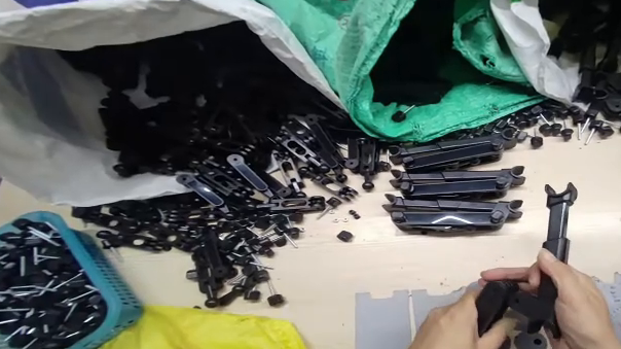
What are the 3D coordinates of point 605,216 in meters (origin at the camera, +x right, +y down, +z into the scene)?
(0.345, 0.056, 0.291)

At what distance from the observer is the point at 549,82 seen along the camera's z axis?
0.369 meters

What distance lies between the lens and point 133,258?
54.4 cm

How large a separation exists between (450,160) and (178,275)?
41.0 cm

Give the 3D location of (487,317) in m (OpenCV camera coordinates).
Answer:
(0.138, 0.153, 0.216)

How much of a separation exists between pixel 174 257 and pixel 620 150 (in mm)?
626

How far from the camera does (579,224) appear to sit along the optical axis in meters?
0.301

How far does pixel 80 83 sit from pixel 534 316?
2.621 feet

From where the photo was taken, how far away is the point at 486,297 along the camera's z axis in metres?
0.220

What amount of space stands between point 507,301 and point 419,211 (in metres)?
0.181

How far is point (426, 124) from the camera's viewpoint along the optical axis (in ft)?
1.420

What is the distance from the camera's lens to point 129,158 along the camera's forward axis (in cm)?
61.9

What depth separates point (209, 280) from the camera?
1.480ft

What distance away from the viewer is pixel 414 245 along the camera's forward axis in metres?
0.377

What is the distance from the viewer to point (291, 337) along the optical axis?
0.363m

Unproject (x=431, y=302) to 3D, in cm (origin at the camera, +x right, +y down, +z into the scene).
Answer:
(13.1, 19.1, 32.7)

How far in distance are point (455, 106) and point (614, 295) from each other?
0.373 meters
